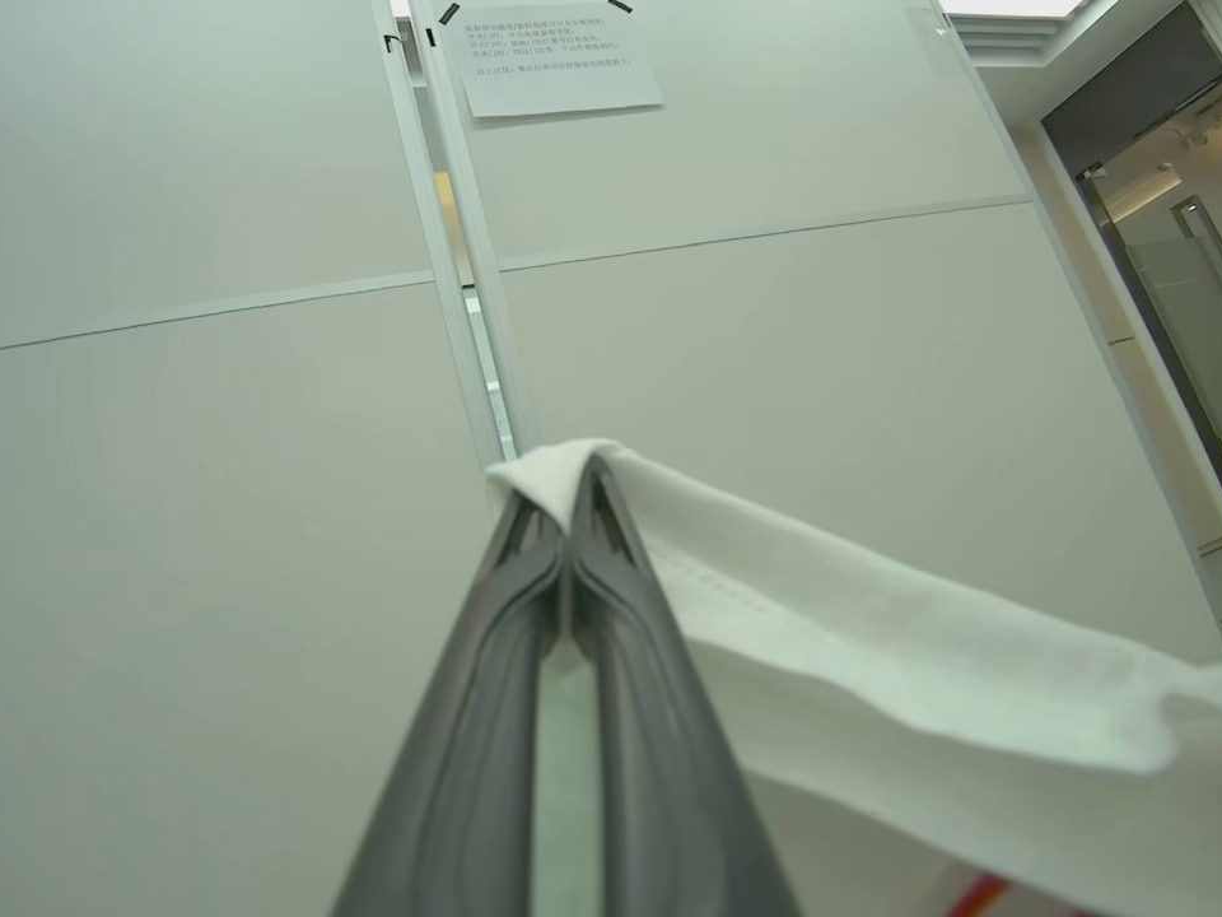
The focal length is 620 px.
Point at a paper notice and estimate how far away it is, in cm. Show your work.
Position in the image: (556, 59)
Edge pixels: (448, 63), (641, 54)
Span in pixels = sqrt((641 - 448)^2 + (63 - 54)^2) = 193 px
Real span: about 30.1 cm
Distance = focal length * real span / span in pixels = 620 * 30.1 / 193 = 96.7 cm
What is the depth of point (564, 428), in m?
0.79
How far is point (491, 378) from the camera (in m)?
0.81
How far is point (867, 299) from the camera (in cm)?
91.8
